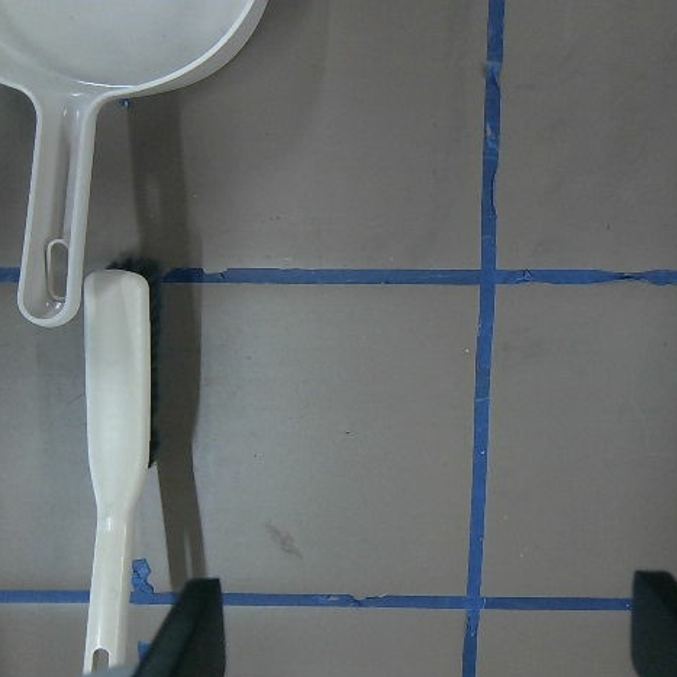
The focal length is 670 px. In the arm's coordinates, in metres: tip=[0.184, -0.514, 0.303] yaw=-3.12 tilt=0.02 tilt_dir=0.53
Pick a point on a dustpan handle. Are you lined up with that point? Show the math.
Dustpan handle: pixel (65, 136)
Going straight down, the gripper lands at: (400, 377)
Error right in the image ≈ -0.186 m
Error up in the image ≈ 0.152 m
Image right, in the arm's axes = (cos(yaw), sin(yaw)) = (cos(-3.12), sin(-3.12)) = (-1.000, -0.022)
Image up, in the arm's axes = (-sin(yaw), cos(yaw)) = (0.022, -1.000)
Move = error right × image right + error up × image up = -0.186 × (-1.000, -0.022) + 0.152 × (0.022, -1.000) = (0.189, -0.148) m
New position = tip + move = (0.184, -0.514) + (0.189, -0.148) = (0.373, -0.662) m
Length of the move = √(0.189² + (-0.148)²) = 0.240 m
Lined up (within 0.02 m)? 0.240 ≥ 0.02, so no
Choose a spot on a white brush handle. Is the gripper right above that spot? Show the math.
White brush handle: pixel (116, 318)
Going straight down, the gripper lands at: (400, 377)
Error right in the image ≈ -0.171 m
Error up in the image ≈ 0.049 m
Image right, in the arm's axes = (cos(yaw), sin(yaw)) = (cos(-3.12), sin(-3.12)) = (-1.000, -0.022)
Image up, in the arm's axes = (-sin(yaw), cos(yaw)) = (0.022, -1.000)
Move = error right × image right + error up × image up = -0.171 × (-1.000, -0.022) + 0.049 × (0.022, -1.000) = (0.172, -0.045) m
New position = tip + move = (0.184, -0.514) + (0.172, -0.045) = (0.356, -0.559) m
Length of the move = √(0.172² + (-0.045)²) = 0.178 m
Lined up (within 0.02 m)? 0.178 ≥ 0.02, so no
